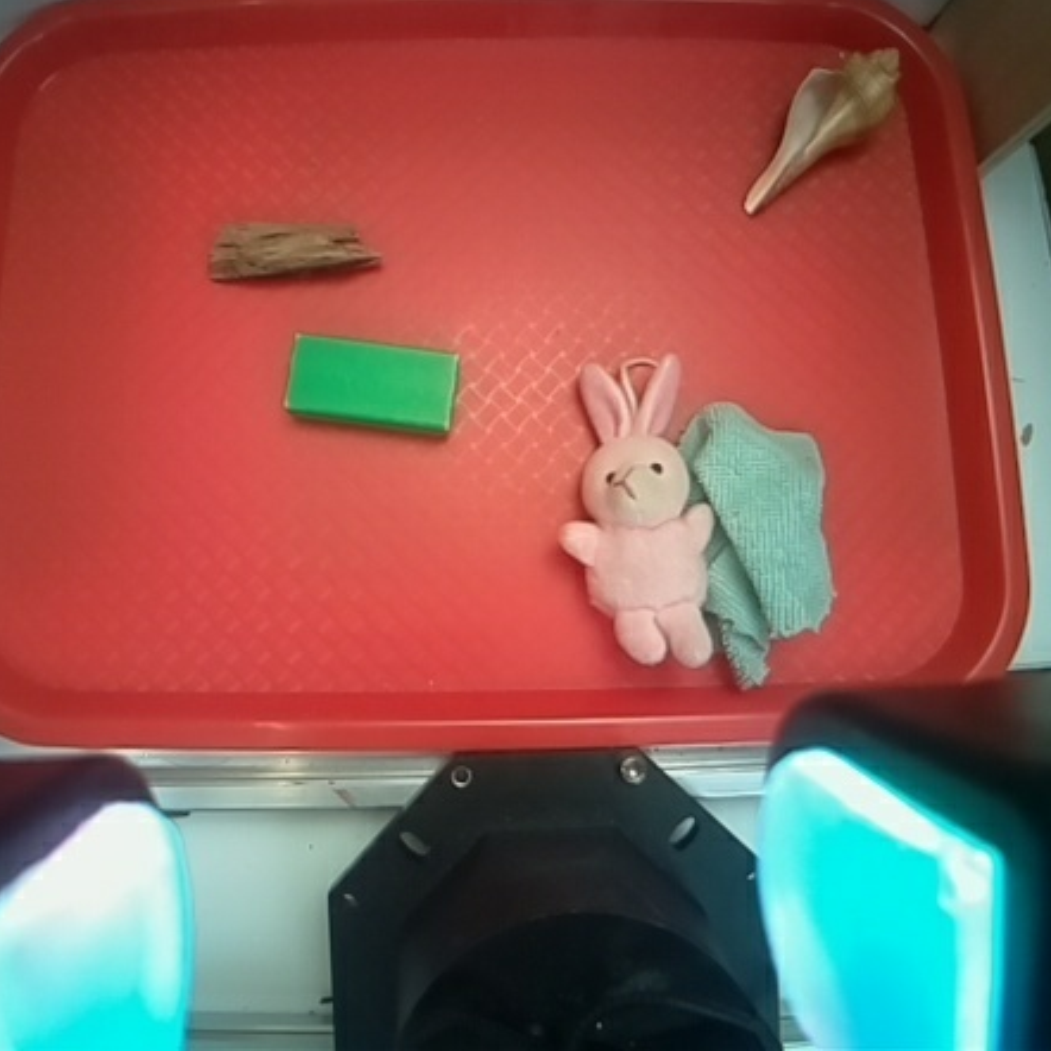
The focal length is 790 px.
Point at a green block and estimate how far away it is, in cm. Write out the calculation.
Pixel: (362, 384)
Edges: (291, 374), (452, 394)
Size in pixels = √((452 − 291)² + (394 − 374)²) = 162 px
Physical size ≈ 6.2 cm
Distance = focal length × physical size ÷ size in pixels = 790 × 6.2 ÷ 162 = 30.2 cm
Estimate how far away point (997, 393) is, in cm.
29.0
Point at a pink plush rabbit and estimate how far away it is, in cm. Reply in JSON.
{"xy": [643, 550], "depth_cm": 27.4}
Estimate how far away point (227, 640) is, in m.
0.295
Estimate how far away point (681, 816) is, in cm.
26.7
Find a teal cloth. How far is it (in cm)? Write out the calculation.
Pixel: (759, 479)
Edges: (744, 411), (778, 637)
Size in pixels = √((778 − 744)² + (637 − 411)²) = 229 px
Physical size ≈ 8.3 cm
Distance = focal length × physical size ÷ size in pixels = 790 × 8.3 ÷ 229 = 28.6 cm
